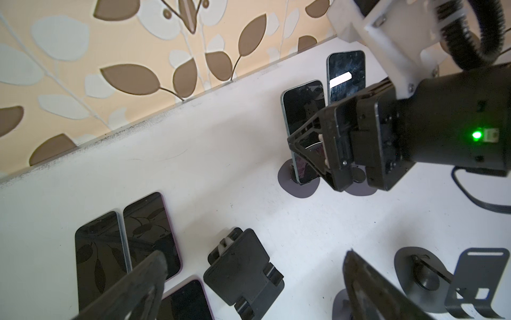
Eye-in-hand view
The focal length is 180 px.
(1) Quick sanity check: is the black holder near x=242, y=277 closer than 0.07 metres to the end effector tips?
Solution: no
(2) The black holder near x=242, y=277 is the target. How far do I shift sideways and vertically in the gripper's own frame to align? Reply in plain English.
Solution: Move 0.015 metres left and 0.124 metres down.
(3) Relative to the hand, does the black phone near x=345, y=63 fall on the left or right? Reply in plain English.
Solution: For the black phone near x=345, y=63, it's right.
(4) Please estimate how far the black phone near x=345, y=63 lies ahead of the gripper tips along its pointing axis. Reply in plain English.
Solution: The black phone near x=345, y=63 is 0.287 metres ahead.
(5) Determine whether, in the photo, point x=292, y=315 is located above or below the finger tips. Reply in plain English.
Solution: In the photo, point x=292, y=315 is below the finger tips.
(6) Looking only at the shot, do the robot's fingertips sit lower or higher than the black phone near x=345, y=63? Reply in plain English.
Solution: In the shot, the robot's fingertips appear lower than the black phone near x=345, y=63.
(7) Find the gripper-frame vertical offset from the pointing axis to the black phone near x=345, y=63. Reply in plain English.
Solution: Looks like 0.086 metres up.
